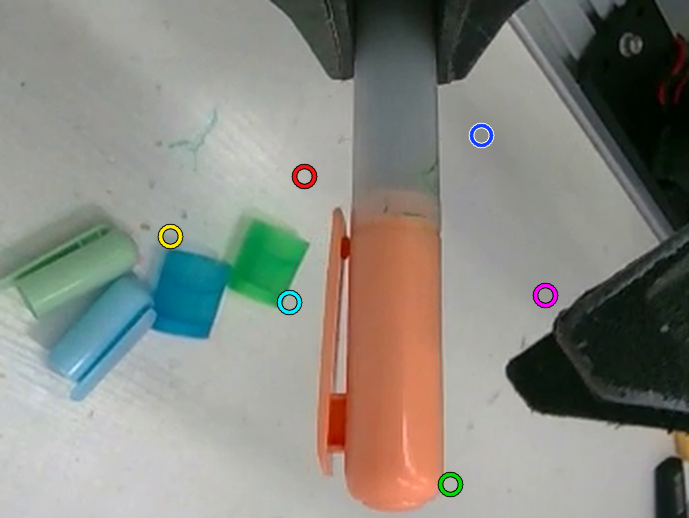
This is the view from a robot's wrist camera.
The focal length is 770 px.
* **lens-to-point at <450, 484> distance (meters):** 0.426
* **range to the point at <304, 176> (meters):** 0.328
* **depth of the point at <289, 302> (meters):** 0.338
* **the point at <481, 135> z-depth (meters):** 0.379
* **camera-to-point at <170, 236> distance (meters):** 0.300
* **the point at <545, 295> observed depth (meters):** 0.436
